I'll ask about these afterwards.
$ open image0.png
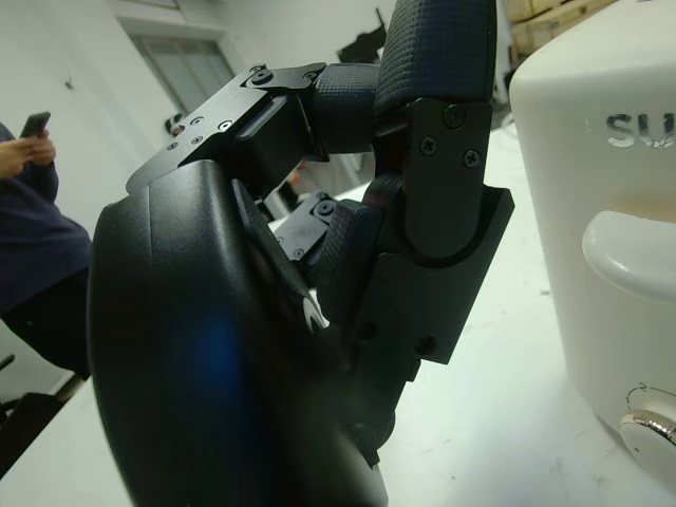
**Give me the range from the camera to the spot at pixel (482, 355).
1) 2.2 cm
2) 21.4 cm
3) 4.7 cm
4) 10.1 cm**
2

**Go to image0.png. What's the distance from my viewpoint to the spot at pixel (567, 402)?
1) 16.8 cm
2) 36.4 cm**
1

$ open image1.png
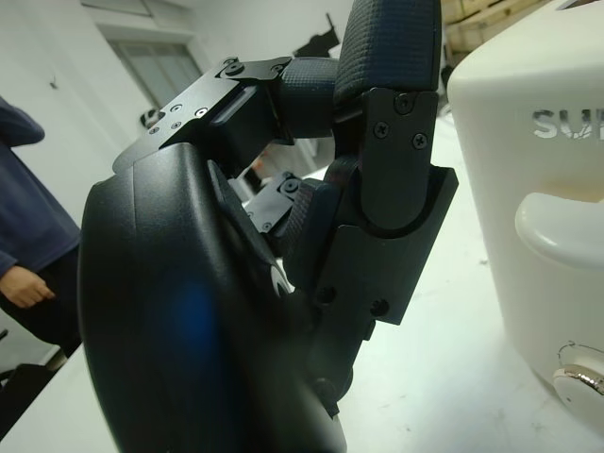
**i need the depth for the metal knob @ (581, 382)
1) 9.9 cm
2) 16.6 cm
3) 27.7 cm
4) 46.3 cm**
1

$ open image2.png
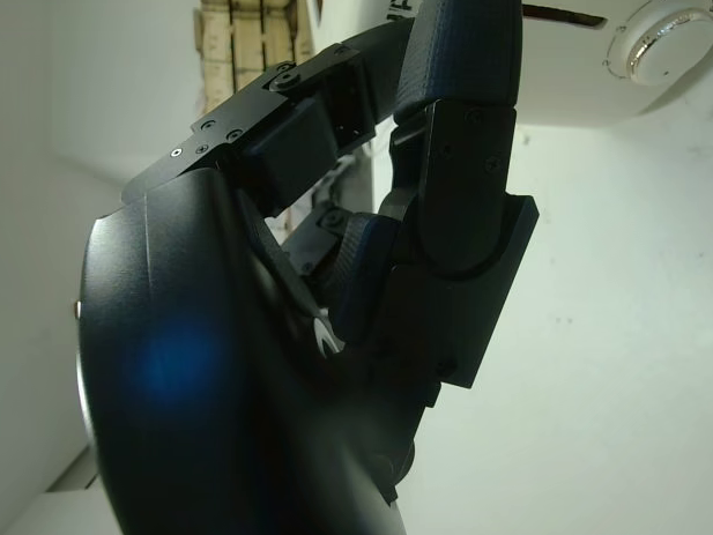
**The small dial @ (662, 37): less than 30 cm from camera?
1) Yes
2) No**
1

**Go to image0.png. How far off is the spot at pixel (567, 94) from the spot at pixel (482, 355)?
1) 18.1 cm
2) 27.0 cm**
1

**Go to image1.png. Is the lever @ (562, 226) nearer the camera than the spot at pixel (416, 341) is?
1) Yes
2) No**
1

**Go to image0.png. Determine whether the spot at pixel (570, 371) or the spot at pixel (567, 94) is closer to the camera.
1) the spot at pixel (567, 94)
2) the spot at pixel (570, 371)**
1

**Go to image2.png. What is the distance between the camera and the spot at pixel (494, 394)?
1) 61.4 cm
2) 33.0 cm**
2

